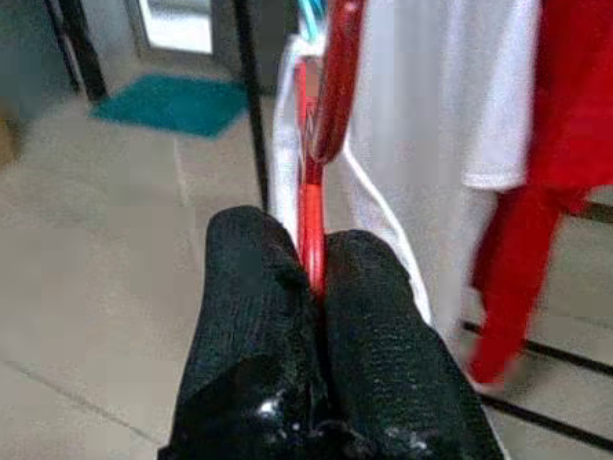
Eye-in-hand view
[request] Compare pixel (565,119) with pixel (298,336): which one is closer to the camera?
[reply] Pixel (298,336)
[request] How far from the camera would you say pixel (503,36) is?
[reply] Roughly 48.8 cm
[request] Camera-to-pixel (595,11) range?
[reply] Roughly 43.4 cm
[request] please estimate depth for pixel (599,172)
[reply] Roughly 49.1 cm
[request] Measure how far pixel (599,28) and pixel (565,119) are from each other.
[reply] Roughly 7.4 cm
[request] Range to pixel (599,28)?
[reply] Roughly 43.1 cm
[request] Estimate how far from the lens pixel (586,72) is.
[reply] Roughly 44.8 cm
